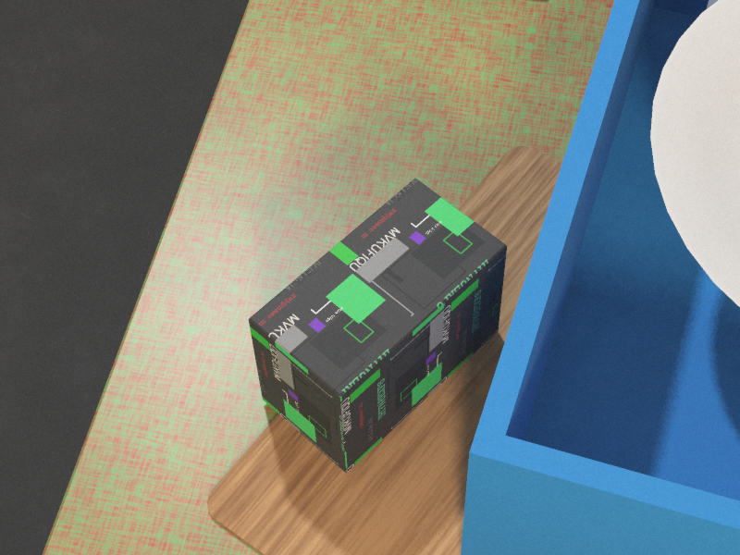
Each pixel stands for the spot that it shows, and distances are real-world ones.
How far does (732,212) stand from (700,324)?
0.252ft

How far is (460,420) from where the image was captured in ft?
2.335

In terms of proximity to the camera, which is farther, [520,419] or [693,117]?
[693,117]

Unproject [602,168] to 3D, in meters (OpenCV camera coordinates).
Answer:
(0.130, -0.061, 0.776)

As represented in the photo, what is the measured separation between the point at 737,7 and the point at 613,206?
128 mm

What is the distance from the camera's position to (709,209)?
67.9 cm

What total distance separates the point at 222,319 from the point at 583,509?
0.829ft

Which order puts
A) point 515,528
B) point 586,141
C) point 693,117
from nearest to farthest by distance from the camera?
point 515,528, point 586,141, point 693,117

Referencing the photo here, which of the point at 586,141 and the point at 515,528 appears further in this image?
the point at 586,141

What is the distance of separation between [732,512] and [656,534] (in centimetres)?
3.6

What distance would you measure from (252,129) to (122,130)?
907 millimetres

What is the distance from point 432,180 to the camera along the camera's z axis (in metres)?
0.801

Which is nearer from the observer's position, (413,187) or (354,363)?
(354,363)

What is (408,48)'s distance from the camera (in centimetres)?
85.8

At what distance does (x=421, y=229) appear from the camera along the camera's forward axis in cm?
68.0

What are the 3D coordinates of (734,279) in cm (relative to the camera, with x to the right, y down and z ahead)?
(17.2, 0.1, 65.6)

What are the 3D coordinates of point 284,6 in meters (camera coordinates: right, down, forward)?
(-0.054, -0.172, 0.881)

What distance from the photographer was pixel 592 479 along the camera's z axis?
56.0 cm

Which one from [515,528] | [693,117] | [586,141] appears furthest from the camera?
[693,117]

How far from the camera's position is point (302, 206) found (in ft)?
2.599

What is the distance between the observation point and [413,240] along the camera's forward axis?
0.677m

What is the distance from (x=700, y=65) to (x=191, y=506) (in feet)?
1.118

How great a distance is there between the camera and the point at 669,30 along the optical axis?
2.805 feet
